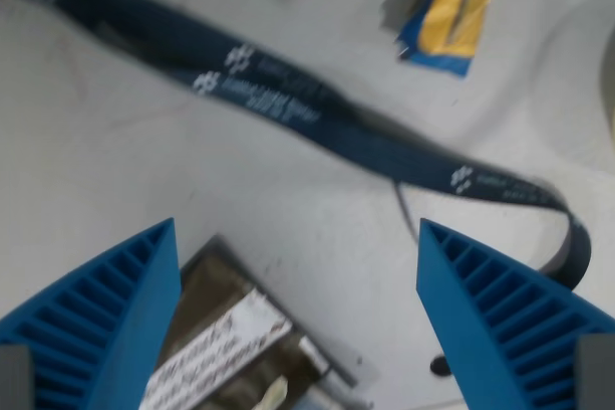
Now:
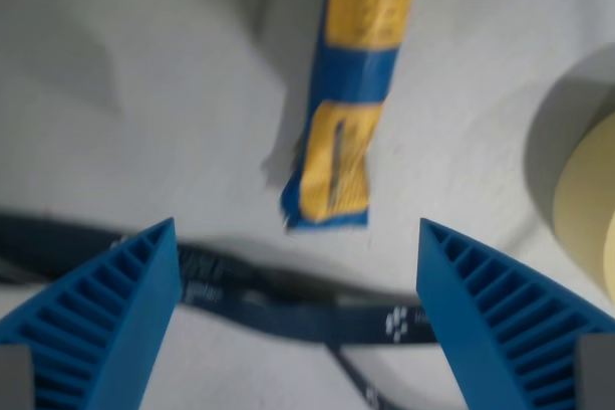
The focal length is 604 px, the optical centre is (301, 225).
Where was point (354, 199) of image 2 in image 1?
[467, 43]
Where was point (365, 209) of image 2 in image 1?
[469, 59]
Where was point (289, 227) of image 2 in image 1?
[402, 58]
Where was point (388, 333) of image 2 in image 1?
[453, 184]
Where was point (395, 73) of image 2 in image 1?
out of view
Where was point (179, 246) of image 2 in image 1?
[289, 67]
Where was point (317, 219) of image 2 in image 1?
[432, 52]
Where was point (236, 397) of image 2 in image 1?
[297, 226]
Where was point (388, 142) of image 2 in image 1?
[498, 8]
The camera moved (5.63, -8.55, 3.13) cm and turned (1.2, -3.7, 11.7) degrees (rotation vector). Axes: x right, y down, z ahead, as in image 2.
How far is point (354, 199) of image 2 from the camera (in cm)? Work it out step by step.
Match in image 1: (467, 43)
Lens distortion: small
Without the rotation = (467, 43) rotated by (-1.2, 3.7, -11.7) degrees = (468, 19)
Disparity in y = 19 - 199 = -180 px
Pixels from centre = 19 - 225 = -206 px
Depth = (focal length × move down - pixels from centre × move ahead) / disparity = (604 × (-8.55) - (-206) × 3.13) / (-180) = (-5164.2 - (-644.78)) / (-180) = -4519.42 / (-180) = 25.1 cm
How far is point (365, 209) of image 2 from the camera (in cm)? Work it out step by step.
Match in image 1: (469, 59)
Lens distortion: small
Without the rotation = (469, 59) rotated by (-1.2, 3.7, -11.7) degrees = (474, 35)
Disparity in y = 35 - 209 = -174 px
Pixels from centre = 35 - 225 = -190 px
Depth = (focal length × move down - pixels from centre × move ahead) / disparity = (604 × (-8.55) - (-190) × 3.13) / (-174) = (-5164.2 - (-594.7)) / (-174) = -4569.5 / (-174) = 26.3 cm
